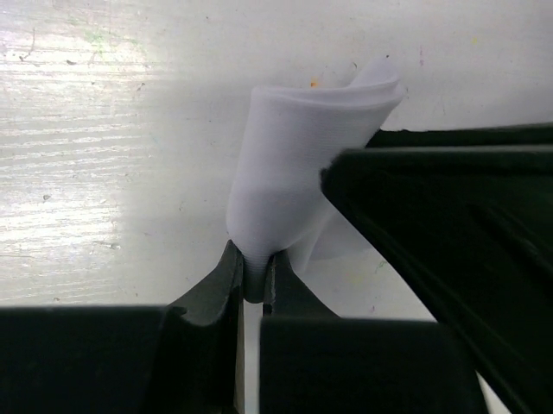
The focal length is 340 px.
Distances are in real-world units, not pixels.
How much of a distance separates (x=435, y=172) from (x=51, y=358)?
2.99 inches

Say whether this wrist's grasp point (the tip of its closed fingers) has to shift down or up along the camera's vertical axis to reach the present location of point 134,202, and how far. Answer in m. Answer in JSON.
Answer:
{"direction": "up", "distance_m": 0.021}

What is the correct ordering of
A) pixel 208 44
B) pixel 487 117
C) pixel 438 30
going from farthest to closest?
pixel 487 117, pixel 438 30, pixel 208 44

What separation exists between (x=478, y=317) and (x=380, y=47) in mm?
130

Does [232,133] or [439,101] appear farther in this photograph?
[439,101]

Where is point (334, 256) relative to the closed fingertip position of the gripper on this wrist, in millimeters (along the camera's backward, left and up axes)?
(-37, -39, -8)

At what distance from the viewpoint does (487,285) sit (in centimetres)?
7.6

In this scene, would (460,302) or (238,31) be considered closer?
(460,302)

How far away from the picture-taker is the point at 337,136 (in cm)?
11.3

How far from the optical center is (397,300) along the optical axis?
20.8cm

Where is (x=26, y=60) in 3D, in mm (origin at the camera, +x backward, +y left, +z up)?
(-126, 94, 56)

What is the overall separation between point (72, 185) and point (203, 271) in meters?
0.070

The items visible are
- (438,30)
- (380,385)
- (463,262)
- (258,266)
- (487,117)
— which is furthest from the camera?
(487,117)

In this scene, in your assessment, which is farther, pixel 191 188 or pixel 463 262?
pixel 191 188

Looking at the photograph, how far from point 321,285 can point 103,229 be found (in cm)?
11.6

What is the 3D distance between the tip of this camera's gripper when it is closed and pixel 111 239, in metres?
0.069

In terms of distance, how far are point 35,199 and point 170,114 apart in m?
0.067

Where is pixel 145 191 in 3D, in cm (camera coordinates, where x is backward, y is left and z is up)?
(-15.1, 5.8, 0.8)

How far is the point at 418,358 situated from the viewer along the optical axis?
0.102 ft

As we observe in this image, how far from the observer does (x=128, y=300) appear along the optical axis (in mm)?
163

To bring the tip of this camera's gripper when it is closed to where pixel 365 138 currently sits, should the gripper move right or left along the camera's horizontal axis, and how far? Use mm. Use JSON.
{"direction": "right", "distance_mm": 37}

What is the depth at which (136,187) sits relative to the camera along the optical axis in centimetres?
15.0

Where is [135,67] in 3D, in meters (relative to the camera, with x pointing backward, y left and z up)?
(-0.136, 0.057, 0.057)

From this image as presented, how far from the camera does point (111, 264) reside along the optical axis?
156mm

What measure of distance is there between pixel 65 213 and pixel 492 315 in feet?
0.518

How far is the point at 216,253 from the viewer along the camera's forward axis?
16.8 centimetres

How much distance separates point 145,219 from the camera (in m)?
0.155
